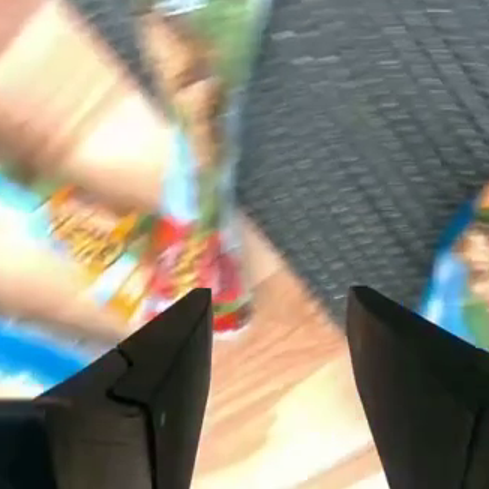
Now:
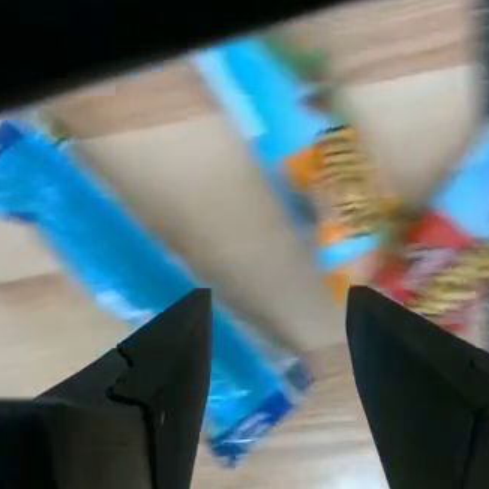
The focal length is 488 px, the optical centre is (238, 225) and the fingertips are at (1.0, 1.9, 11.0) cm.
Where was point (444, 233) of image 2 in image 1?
[170, 230]
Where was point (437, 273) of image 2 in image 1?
[175, 265]
